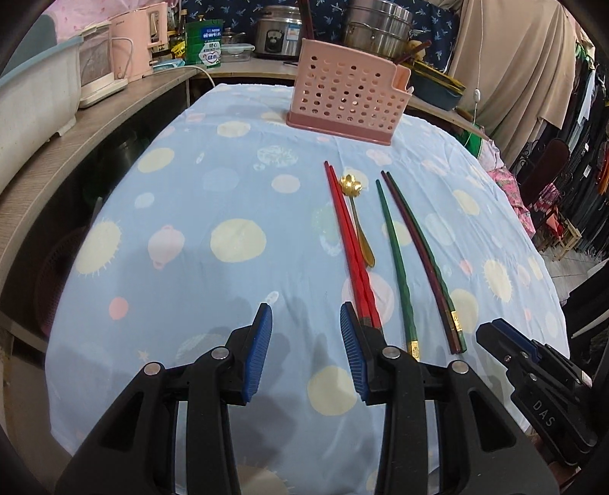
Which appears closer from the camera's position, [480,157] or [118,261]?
[118,261]

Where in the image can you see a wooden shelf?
(56, 151)

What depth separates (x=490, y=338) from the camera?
12.7 cm

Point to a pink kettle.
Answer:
(140, 40)

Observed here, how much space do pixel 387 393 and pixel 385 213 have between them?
0.209 metres

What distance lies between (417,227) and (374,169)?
0.347 ft

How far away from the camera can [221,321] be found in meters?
0.150

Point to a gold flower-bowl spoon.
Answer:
(364, 248)

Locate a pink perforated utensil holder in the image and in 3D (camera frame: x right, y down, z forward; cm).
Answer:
(344,94), at (6.0, -22.7, 29.2)

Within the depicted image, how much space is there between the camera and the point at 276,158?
0.270 m

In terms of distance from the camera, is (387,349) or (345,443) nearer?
(387,349)

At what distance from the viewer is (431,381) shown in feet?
0.212

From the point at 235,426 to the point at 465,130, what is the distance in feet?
3.891

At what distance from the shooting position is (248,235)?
0.197 metres

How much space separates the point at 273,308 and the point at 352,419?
0.317ft

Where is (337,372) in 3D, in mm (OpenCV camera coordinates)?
(22, 84, 141)

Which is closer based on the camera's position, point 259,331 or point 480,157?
point 259,331

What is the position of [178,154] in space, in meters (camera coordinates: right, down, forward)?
(-0.160, -0.118, 0.251)

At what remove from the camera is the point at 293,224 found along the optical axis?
0.699 feet

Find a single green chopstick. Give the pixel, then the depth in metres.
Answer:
[394, 255], 0.211 metres

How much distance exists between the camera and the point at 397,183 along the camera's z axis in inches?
11.27

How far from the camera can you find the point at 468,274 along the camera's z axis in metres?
0.215
